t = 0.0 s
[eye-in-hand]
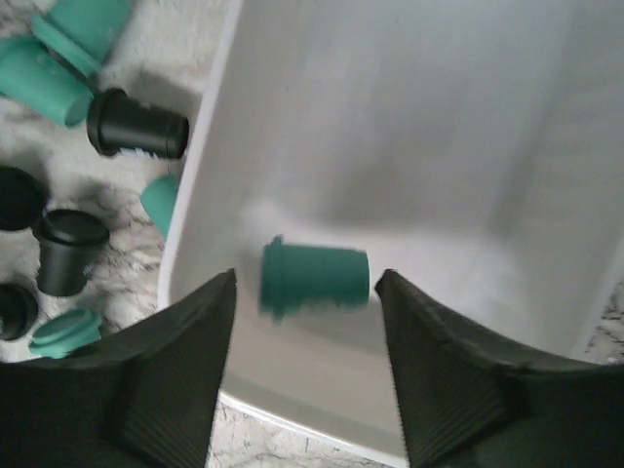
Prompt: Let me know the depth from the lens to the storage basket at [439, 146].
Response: ~19.6 centimeters

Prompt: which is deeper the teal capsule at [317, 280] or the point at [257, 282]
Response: the point at [257, 282]

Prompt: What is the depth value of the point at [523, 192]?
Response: ~19.5 centimeters

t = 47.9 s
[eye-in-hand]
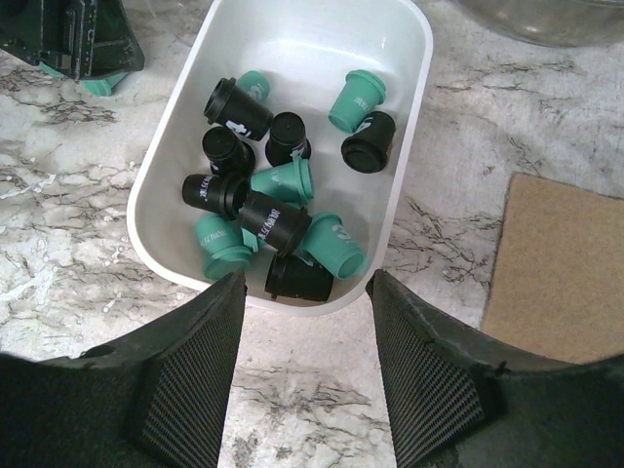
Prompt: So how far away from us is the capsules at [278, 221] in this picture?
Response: ~24.1 centimeters

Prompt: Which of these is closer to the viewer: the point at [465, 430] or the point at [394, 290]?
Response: the point at [465, 430]

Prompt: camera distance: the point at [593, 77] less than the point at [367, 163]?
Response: no

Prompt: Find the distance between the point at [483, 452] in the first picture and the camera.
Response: ~6.8 centimeters

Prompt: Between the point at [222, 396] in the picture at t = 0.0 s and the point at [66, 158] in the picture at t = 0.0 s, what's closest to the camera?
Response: the point at [222, 396] in the picture at t = 0.0 s

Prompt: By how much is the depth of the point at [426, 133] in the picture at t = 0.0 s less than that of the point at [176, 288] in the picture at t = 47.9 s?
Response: 9.7 centimeters

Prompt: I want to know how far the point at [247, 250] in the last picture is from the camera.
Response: ~26.7 centimeters

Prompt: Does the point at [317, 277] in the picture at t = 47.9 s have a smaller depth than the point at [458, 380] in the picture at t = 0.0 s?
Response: no

